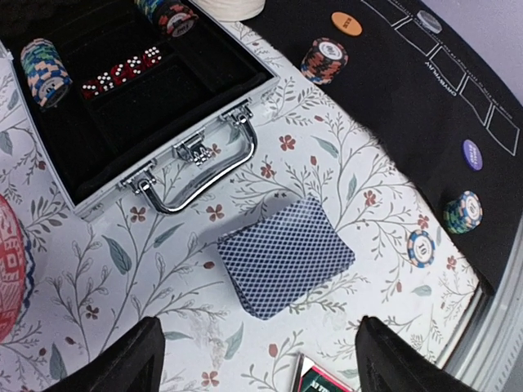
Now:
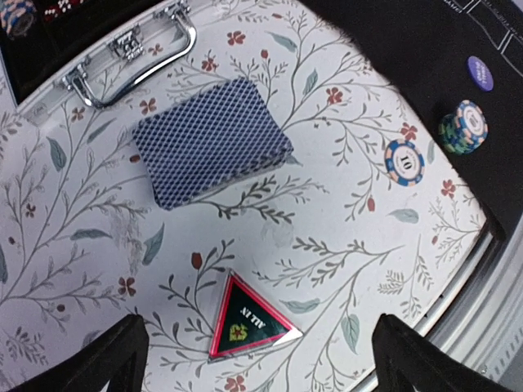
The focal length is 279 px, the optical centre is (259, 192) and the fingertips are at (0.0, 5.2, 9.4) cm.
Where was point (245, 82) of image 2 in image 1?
[312, 199]
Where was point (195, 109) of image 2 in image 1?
[274, 226]
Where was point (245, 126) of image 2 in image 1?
[316, 240]
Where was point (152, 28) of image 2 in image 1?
[211, 128]
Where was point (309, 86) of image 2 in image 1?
[351, 191]
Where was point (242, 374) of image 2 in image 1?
out of view
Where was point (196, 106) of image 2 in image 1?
[274, 223]
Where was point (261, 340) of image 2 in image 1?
out of view
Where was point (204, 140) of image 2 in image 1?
[284, 255]
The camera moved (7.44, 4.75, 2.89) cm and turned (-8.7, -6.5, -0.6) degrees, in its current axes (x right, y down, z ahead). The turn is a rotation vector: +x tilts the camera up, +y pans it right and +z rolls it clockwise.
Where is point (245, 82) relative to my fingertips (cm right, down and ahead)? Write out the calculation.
Match in image 1: (312, 199)
Lens distortion: small
Corrected for the turn = (312, 199) rotated by (8.7, 6.5, 0.6) degrees = (346, 157)
Shift in x = 346 - 245 = 101 px
Pixels from centre = 346 - 259 = 87 px
Depth = (focal length * move right - pixels from centre * move ahead) / shift = (279 * 7.44 - 87 * 2.89) / 101 = (2075.76 - 251.43) / 101 = 1824.33 / 101 = 18.1 cm
Right of the camera ~ -1.0 cm
Down from the camera ~ -7.5 cm
From the fingertips = (right, down, depth) - fingertips = (-1.0, -7.5, 18.1) - (0.0, 5.2, 9.4) = (-1.0, -12.7, 8.7) cm
Would closing now pinch that exact spot? no
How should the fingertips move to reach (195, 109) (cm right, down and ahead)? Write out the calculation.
Match in image 1: (274, 226)
Lens distortion: small
Corrected for the turn = (274, 226) rotated by (8.7, 6.5, 0.6) degrees = (306, 184)
Shift in x = 306 - 195 = 111 px
Pixels from centre = 306 - 259 = 47 px
Depth = (focal length * move right - pixels from centre * move ahead) / shift = (279 * 7.44 - 47 * 2.89) / 111 = (2075.76 - 135.83) / 111 = 1939.93 / 111 = 17.5 cm
Right of the camera ~ -4.2 cm
Down from the camera ~ -5.4 cm
From the fingertips = (right, down, depth) - fingertips = (-4.2, -5.4, 17.5) - (0.0, 5.2, 9.4) = (-4.2, -10.6, 8.1) cm
Would closing now pinch that exact spot? no
